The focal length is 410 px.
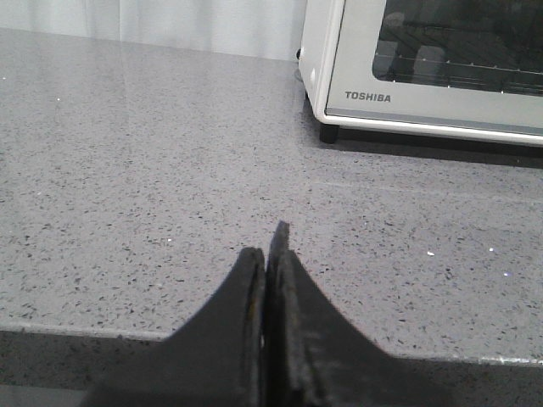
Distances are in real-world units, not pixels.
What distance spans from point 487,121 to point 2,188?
0.39 meters

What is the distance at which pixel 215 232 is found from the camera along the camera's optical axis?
253 millimetres

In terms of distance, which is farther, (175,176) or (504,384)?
(175,176)

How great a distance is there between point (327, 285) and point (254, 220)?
71 millimetres

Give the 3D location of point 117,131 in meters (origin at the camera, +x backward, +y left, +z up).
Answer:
(-0.379, 0.140, 0.049)

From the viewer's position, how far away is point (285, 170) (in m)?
0.34

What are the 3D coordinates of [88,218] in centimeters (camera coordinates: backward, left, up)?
(-25.4, 11.1, -2.0)

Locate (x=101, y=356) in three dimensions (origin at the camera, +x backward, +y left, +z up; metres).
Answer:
(-0.184, 0.075, -0.075)

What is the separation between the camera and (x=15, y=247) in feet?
0.73

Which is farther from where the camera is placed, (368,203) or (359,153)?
(359,153)

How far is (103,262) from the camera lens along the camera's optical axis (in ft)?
0.72

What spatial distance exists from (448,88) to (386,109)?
5.5cm

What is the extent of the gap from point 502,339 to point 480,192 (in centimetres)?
16.5

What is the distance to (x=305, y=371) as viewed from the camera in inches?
2.46

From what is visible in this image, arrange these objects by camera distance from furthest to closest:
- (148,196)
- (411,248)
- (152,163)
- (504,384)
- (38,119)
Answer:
(38,119)
(152,163)
(148,196)
(411,248)
(504,384)

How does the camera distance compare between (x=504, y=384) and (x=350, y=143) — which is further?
(x=350, y=143)

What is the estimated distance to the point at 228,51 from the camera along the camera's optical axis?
2.446 ft

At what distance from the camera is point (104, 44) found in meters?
0.70

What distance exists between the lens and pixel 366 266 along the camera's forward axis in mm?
238

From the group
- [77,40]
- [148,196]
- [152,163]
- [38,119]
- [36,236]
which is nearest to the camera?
[36,236]

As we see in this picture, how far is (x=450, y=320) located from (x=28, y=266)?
0.699ft

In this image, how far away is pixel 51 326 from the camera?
0.18 metres

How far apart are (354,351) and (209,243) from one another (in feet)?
0.60
